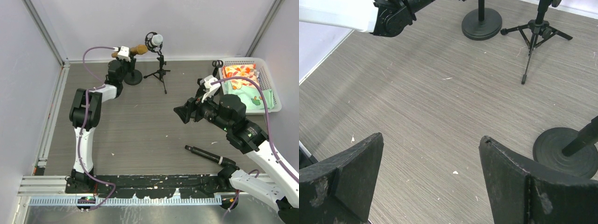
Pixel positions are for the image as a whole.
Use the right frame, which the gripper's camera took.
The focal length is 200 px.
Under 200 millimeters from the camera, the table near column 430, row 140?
No

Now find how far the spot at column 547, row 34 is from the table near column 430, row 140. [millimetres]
341 millimeters

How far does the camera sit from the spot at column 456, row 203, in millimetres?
399 millimeters

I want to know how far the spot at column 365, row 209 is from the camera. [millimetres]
111 millimeters

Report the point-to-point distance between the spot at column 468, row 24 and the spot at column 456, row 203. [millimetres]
469 millimeters

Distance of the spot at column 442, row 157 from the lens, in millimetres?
444 millimeters

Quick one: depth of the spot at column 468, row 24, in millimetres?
582 millimeters

